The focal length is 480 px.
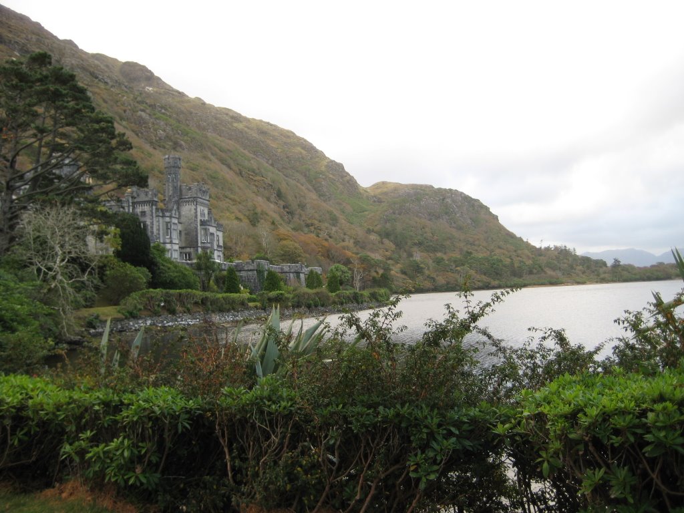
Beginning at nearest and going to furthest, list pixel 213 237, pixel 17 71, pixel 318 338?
1. pixel 318 338
2. pixel 17 71
3. pixel 213 237

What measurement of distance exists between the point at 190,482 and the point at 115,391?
1.04m

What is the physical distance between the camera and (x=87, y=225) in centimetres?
2430

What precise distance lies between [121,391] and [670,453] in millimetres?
4123

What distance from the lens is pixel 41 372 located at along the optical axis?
312 inches

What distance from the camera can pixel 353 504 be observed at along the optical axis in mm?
3287

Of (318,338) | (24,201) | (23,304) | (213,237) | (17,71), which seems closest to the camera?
(318,338)

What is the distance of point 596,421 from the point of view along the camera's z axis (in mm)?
2549

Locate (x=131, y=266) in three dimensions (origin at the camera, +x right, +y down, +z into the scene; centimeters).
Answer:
(-1342, 66, 3039)

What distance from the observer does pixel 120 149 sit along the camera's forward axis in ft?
78.2

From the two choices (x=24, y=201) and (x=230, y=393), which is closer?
(x=230, y=393)

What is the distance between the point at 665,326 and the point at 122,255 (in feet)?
112

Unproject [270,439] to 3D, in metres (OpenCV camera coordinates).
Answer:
(-0.56, 1.42, 3.71)

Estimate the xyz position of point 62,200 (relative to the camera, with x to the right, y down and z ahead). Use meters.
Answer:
(-13.73, -2.77, 23.44)

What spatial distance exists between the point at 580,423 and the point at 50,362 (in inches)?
721

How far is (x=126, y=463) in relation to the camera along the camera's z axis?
151 inches

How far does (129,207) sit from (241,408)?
48.2 meters

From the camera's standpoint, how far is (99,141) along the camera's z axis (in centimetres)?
2233

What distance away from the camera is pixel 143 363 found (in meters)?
5.21

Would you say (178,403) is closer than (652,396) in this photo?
No

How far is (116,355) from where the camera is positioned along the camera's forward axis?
5434 millimetres

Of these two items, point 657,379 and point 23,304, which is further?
point 23,304

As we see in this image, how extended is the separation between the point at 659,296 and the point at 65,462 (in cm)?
550
